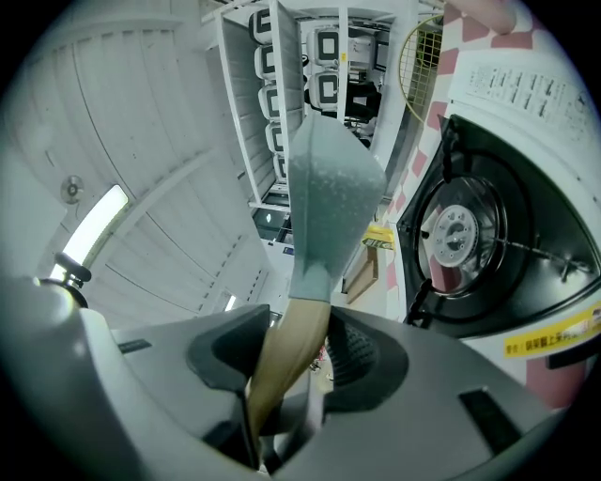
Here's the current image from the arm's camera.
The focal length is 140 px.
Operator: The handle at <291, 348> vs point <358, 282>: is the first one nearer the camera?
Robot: Yes.
